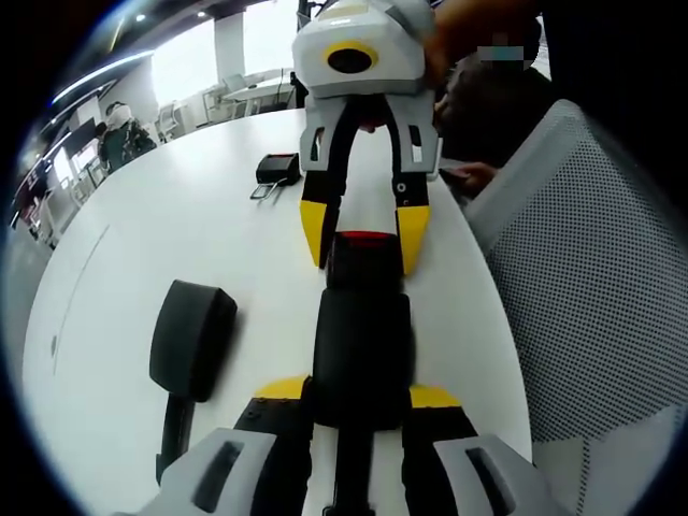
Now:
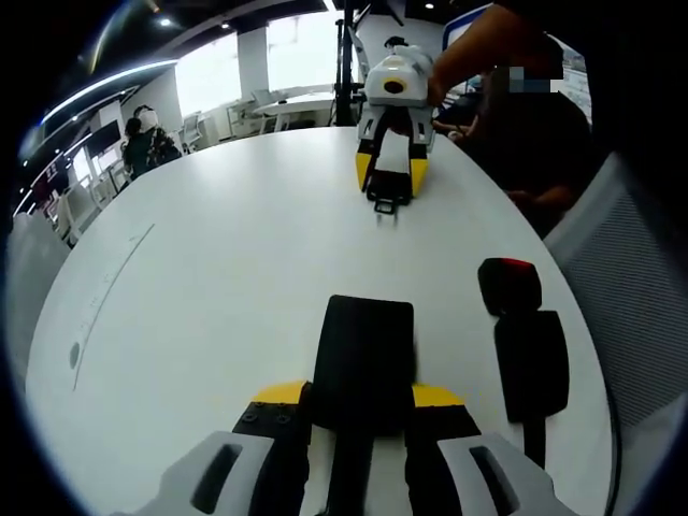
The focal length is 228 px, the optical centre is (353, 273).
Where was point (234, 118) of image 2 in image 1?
[211, 104]
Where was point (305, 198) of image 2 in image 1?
[212, 189]
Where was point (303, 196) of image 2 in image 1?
[212, 187]
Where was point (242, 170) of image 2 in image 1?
[180, 166]
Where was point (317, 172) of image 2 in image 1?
[234, 162]
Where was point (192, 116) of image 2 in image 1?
[169, 105]
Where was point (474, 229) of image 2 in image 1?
[361, 202]
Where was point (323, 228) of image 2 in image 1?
[212, 217]
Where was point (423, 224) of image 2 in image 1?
hidden
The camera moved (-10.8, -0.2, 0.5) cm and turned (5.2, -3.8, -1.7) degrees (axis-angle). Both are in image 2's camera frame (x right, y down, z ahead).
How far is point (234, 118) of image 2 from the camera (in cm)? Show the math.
Same point in image 1: (211, 104)
Lens distortion: too large to triangulate
Depth by eye ≈ 334.4 cm
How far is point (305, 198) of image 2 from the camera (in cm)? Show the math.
Same point in image 1: (212, 189)
Lens distortion: too large to triangulate
Depth by eye ≈ 25.9 cm
